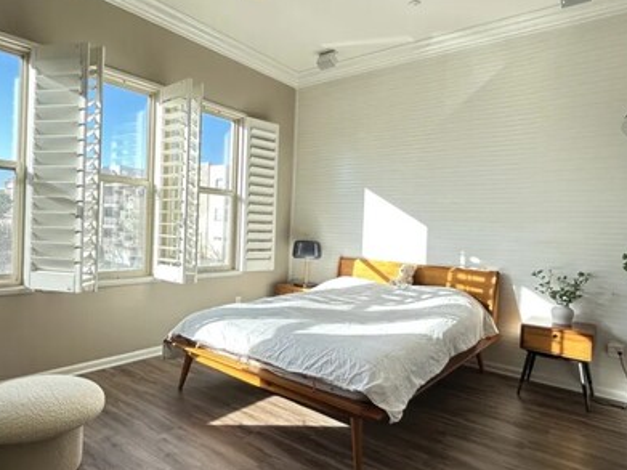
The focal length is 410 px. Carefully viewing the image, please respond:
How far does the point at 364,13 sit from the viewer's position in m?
3.67

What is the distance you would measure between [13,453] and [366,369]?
1.69 metres

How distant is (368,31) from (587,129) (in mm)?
2080

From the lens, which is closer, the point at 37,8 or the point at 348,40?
the point at 37,8

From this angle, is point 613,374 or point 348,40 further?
point 348,40

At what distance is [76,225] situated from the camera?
285cm

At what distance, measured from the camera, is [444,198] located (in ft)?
13.7

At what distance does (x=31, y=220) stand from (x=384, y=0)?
328cm

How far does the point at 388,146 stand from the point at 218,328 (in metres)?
2.79

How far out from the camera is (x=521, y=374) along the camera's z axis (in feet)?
11.7

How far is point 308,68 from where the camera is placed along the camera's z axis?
196 inches

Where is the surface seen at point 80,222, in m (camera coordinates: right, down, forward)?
(-1.68, -0.09, 2.84)

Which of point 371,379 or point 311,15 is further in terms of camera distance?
point 311,15

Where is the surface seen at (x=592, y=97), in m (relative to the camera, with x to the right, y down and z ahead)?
(2.23, -1.12, 3.52)

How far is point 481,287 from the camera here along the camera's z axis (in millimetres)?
3842

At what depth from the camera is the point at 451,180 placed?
415 cm

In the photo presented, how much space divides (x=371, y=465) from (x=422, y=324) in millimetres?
956

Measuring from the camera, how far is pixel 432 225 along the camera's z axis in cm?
426

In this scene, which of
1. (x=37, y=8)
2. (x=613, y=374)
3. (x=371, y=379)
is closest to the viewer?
(x=371, y=379)

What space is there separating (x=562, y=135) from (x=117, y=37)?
383 cm

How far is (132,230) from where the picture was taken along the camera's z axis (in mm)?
3677

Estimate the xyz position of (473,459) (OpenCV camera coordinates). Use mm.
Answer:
(883, 1253, 2378)

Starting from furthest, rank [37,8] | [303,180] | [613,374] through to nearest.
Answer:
[303,180], [613,374], [37,8]
